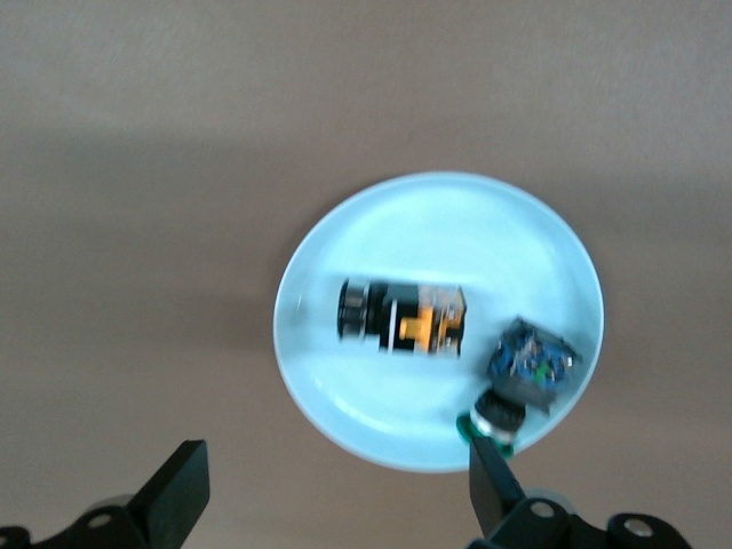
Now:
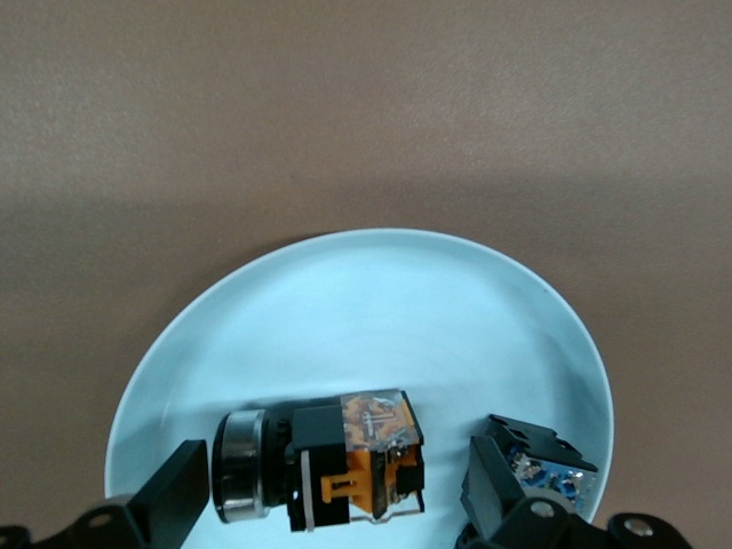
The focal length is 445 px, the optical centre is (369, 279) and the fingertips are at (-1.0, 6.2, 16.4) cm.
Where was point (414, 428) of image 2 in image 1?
[462, 303]
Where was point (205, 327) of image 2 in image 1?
[342, 224]
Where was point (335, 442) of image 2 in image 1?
[413, 299]
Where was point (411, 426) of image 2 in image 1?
[460, 302]
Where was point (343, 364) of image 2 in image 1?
[424, 261]
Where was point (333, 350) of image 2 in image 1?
[419, 251]
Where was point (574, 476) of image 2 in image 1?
[565, 360]
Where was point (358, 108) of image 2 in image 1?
[458, 92]
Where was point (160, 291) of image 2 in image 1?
[318, 197]
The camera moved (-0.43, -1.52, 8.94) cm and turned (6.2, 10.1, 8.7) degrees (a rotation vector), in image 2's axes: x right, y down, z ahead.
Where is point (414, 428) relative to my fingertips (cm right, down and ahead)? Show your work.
Same point in image 1: (462, 303)
Lens distortion: small
With the camera's turn undone = (462, 303) rotated by (-6.2, -10.1, -8.7) degrees = (389, 342)
Disparity in y = 342 - 428 = -86 px
Pixels from centre = 342 - 279 = 63 px
Depth = (focal length · move down - pixels from centre · move ahead) / disparity = (445 · (-1.52) - 63 · 8.94) / (-86) = (-676.4 - 563.22) / (-86) = -1239.62 / (-86) = 14.4 cm
Right of the camera = (x - centre x) · depth / focal length = (414 - 369) · 14.4 / 445 = 1.5 cm
Down from the camera = (y - centre y) · depth / focal length = (428 - 279) · 14.4 / 445 = 4.8 cm
Offset = (right, down, depth) - fingertips = (1.5, 4.8, 14.4) - (-1.0, 6.2, 16.4) = (2.5, -1.4, -2.0) cm
Between the fingers? maybe
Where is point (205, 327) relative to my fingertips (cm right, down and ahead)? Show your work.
Same point in image 1: (342, 224)
Lens distortion: small
With the camera's turn undone = (342, 224) rotated by (-6.2, -10.1, -8.7) degrees = (258, 282)
Disparity in x = 258 - 205 = 53 px
Pixels from centre = 258 - 369 = -111 px
Depth = (focal length · move right - pixels from centre · move ahead) / disparity = (445 · (-0.43) - (-111) · 8.94) / 53 = (-191.35 - (-992.34)) / 53 = 800.99 / 53 = 15.1 cm
Right of the camera = (x - centre x) · depth / focal length = (205 - 369) · 15.1 / 445 = -5.6 cm
Down from the camera = (y - centre y) · depth / focal length = (327 - 279) · 15.1 / 445 = 1.6 cm
Offset = (right, down, depth) - fingertips = (-5.6, 1.6, 15.1) - (-1.0, 6.2, 16.4) = (-4.6, -4.6, -1.3) cm
Between the fingers? no
